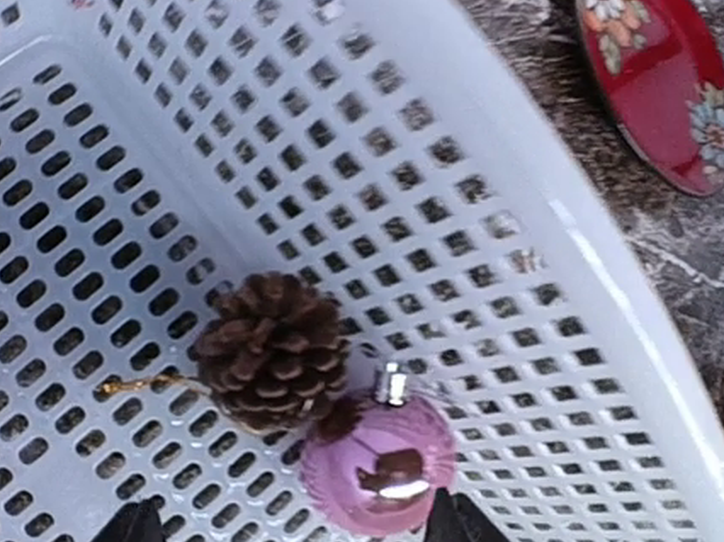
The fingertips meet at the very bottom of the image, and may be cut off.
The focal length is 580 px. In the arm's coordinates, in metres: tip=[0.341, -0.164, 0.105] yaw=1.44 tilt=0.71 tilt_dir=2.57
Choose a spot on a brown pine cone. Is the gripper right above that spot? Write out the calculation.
Brown pine cone: pixel (269, 355)
Going straight down, the gripper lands at: (199, 446)
Offset right in the picture: about 0.013 m
Offset up in the picture: about 0.030 m
Picture right, in the arm's axes = (cos(yaw), sin(yaw)) = (cos(1.44), sin(1.44)) = (0.130, 0.991)
Picture up, in the arm's axes = (-sin(yaw), cos(yaw)) = (-0.991, 0.130)
Move = offset right * picture right + offset up * picture up = 0.013 * (0.130, 0.991) + 0.030 * (-0.991, 0.130) = (-0.028, 0.017) m
New position = tip + move = (0.341, -0.164) + (-0.028, 0.017) = (0.313, -0.147) m
Length of the move = sqrt((-0.028)^2 + 0.017^2) = 0.033 m
Lined up (within 0.02 m)? 0.033 >= 0.02, so no
